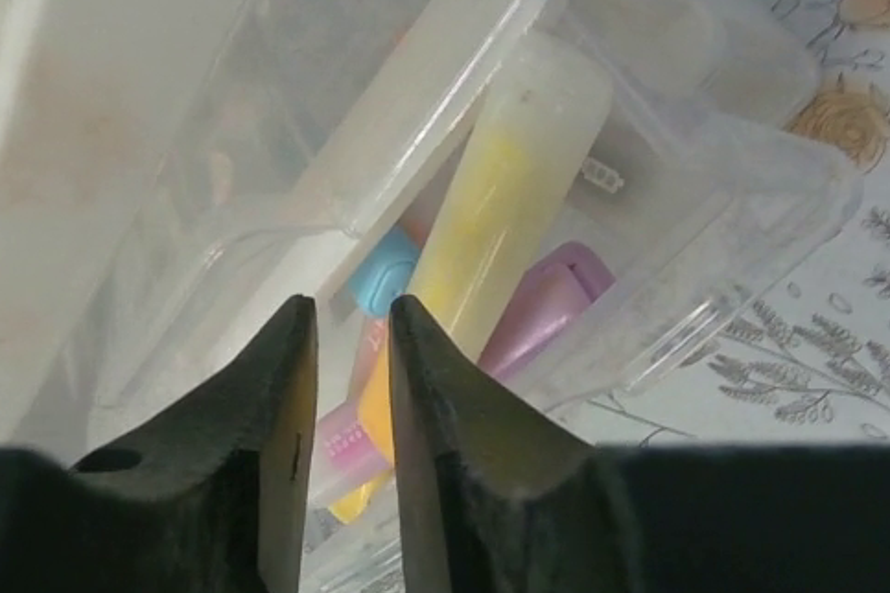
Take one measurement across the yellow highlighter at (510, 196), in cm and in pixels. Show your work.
Physical size ≈ 2.3 cm
Edges: (457, 169), (554, 219)
Size in pixels = √((554 - 457)² + (219 - 169)²) = 109 px
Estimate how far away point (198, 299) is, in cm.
18.5
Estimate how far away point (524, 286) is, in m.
0.20
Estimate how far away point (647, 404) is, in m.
0.28
